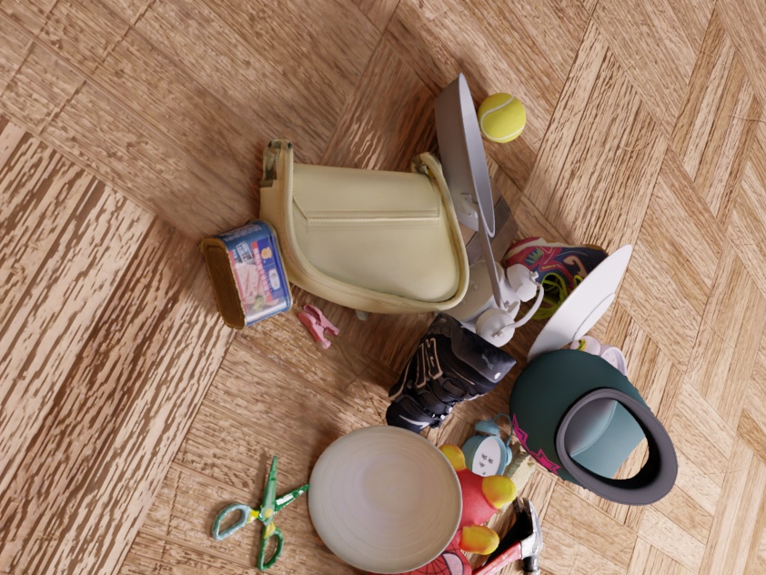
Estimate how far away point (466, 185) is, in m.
0.945
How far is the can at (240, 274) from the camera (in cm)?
83.2
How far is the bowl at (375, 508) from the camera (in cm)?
96.7
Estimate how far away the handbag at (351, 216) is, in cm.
91.1
